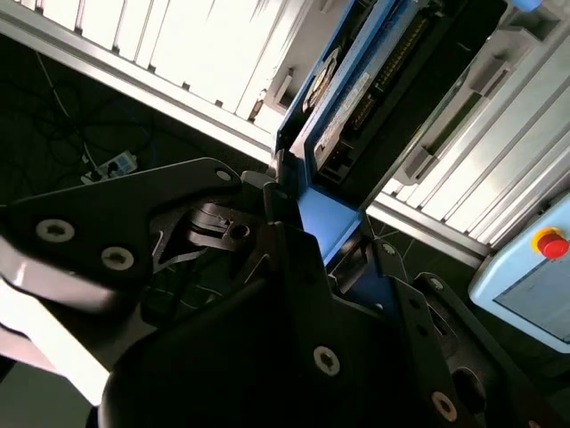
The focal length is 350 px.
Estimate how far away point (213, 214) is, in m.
0.105
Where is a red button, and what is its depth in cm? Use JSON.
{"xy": [553, 245], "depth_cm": 40.6}
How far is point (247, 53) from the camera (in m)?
0.365
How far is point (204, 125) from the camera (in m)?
0.404
